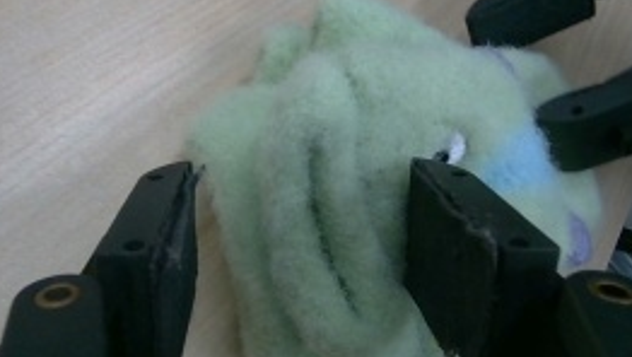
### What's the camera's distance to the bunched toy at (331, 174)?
10.6 cm.

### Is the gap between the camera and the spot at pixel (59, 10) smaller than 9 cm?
Nope.

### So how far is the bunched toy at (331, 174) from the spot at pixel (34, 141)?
6.6 cm.

